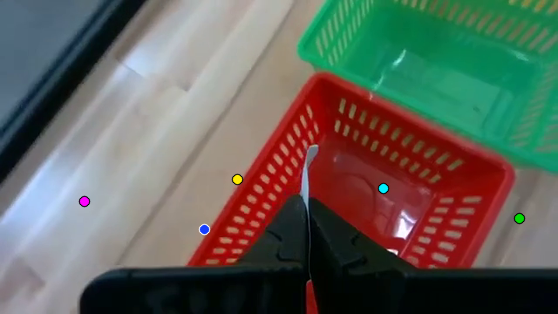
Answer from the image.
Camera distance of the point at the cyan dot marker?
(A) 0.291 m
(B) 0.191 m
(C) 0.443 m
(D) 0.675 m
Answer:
B
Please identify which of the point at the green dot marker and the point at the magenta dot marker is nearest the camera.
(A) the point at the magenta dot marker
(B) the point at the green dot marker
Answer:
B
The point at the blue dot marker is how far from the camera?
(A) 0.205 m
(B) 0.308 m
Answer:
A
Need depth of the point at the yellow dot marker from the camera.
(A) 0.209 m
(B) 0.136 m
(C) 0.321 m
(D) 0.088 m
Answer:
A
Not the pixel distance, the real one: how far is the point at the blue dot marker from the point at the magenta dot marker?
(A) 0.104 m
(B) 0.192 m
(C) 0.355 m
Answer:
A
